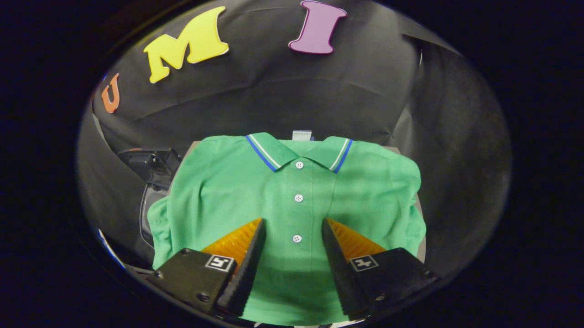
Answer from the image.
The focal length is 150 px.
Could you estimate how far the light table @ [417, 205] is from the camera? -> Roughly 11.7 centimetres
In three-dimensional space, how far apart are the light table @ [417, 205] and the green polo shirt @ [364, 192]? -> Roughly 7.4 centimetres
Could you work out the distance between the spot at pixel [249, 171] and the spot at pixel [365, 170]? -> Roughly 13.1 centimetres
